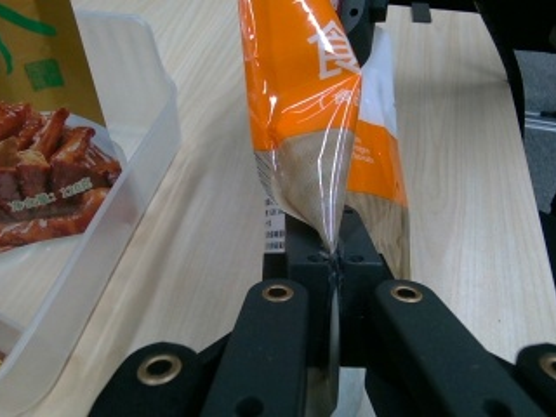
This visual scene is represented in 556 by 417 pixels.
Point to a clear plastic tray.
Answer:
(152, 105)

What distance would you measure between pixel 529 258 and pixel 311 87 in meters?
0.199

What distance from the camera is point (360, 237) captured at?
9.9 cm

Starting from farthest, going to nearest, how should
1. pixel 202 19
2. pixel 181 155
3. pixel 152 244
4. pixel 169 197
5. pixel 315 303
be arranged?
pixel 202 19
pixel 181 155
pixel 169 197
pixel 152 244
pixel 315 303

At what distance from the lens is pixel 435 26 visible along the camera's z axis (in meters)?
0.415

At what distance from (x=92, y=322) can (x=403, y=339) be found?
0.204 meters

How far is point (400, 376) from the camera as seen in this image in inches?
2.53

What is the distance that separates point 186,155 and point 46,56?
0.131 m

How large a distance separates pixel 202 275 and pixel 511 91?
0.323 m

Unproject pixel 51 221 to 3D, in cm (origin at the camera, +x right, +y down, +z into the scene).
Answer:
(-13.8, 0.8, 23.1)

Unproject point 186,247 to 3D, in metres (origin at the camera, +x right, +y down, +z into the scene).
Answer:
(-0.059, 0.025, 0.245)

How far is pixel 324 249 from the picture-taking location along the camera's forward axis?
0.301 feet

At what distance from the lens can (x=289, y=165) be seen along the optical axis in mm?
116

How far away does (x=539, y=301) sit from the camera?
0.216 m

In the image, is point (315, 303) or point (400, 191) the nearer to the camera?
point (315, 303)

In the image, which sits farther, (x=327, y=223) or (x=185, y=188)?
(x=185, y=188)

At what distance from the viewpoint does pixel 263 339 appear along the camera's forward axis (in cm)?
6.0

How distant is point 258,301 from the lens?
0.071 m
